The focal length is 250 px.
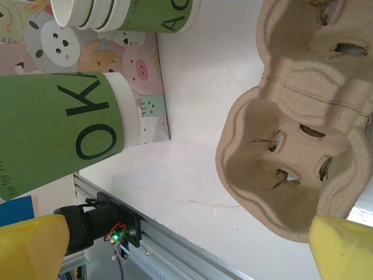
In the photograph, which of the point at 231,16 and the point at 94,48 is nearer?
the point at 231,16

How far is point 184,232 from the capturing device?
37.2 centimetres

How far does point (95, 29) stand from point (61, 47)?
0.046 meters

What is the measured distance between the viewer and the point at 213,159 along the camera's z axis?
0.305 metres

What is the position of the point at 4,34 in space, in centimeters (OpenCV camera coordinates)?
(-17.4, -10.1, 23.1)

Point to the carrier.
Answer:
[298, 127]

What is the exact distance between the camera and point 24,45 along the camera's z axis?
240 millimetres

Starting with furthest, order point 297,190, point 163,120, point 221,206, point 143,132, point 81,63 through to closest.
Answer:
point 163,120 → point 143,132 → point 221,206 → point 81,63 → point 297,190

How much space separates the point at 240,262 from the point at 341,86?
0.237 m

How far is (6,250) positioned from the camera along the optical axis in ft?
0.214

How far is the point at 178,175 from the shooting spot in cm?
36.4

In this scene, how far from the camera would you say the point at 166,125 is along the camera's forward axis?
1.181ft

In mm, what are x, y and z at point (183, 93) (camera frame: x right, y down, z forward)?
(-4, -62, 329)

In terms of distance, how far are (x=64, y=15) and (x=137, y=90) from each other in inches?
4.55

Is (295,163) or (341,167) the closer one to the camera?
(341,167)

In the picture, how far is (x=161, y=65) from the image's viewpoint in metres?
0.357

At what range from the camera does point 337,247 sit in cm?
7.9

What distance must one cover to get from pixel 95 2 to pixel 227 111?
166 mm
